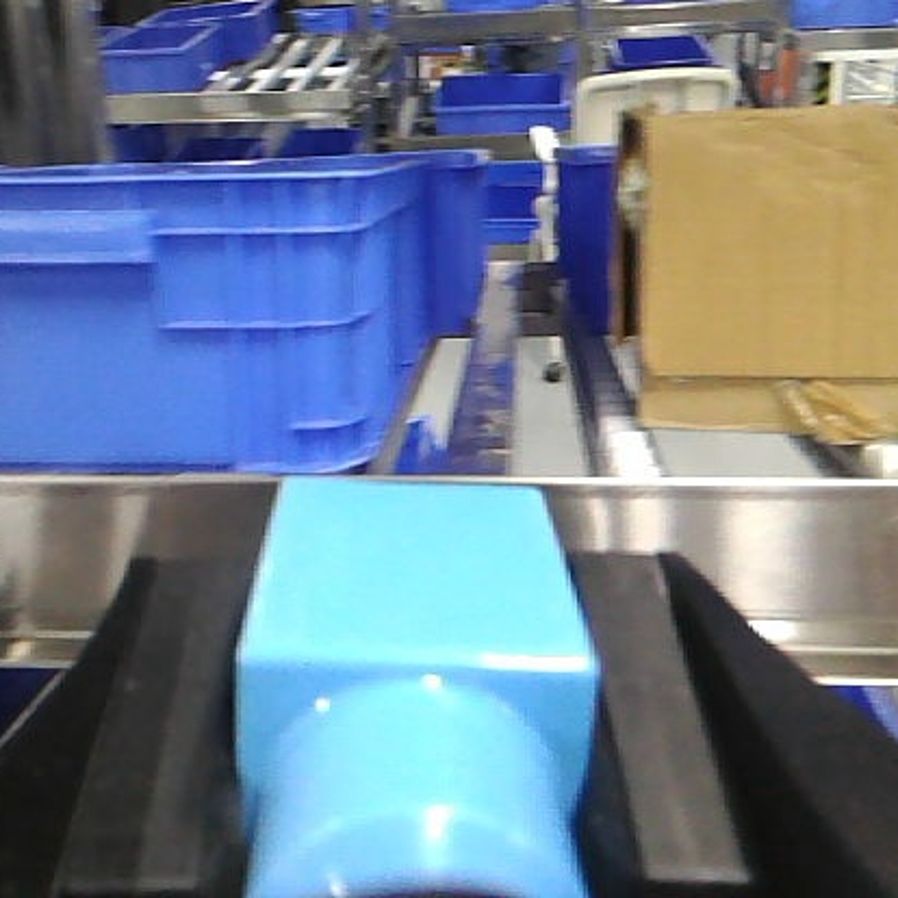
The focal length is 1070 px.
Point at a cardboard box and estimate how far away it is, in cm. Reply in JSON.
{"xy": [855, 250], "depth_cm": 62.2}
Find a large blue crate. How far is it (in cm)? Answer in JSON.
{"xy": [118, 322], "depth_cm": 56.2}
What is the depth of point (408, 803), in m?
0.077
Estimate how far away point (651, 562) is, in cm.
11.2
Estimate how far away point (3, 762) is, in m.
0.083
